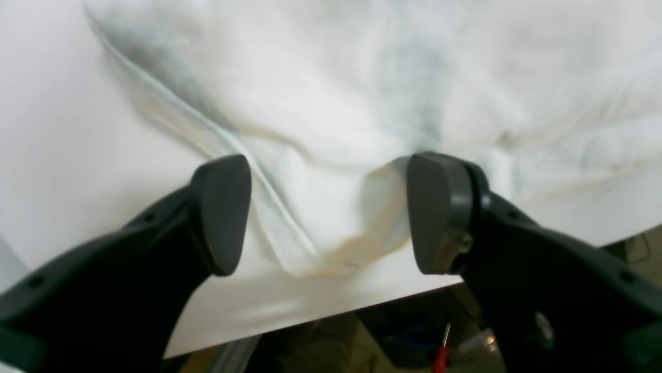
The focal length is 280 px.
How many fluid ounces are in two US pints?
Two US pints hold 32 US fluid ounces.
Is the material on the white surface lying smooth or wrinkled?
It is wrinkled, with several loose folds.
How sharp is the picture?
Quite blurry and soft.
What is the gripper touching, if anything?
The gripper's two dark fingertips are at a piece of soft white cloth.
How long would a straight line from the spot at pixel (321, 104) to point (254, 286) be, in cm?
That's roughly 13.9 centimeters.
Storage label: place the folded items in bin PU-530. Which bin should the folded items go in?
The folded items should go in bin PU-530.
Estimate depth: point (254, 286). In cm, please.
Close to 19.9 centimeters.
